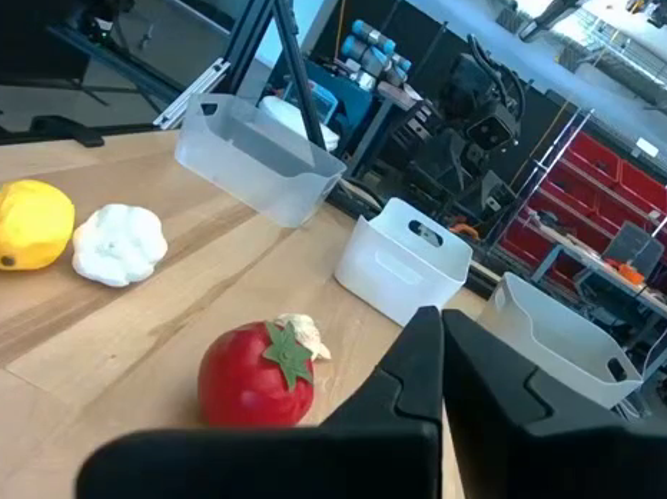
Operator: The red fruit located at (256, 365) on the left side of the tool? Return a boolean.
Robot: true
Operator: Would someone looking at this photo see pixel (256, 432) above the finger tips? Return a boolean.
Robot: false
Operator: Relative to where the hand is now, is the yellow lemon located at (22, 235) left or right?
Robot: left
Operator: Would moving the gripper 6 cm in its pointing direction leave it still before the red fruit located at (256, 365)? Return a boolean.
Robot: true
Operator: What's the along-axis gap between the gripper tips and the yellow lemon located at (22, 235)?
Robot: 0.165 m
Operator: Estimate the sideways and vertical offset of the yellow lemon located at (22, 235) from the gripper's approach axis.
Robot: left 0.235 m, then down 0.035 m
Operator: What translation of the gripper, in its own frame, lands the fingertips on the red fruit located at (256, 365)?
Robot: left 0.088 m, then down 0.097 m, then forward 0.122 m
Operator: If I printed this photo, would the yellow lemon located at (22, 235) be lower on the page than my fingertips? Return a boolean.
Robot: false
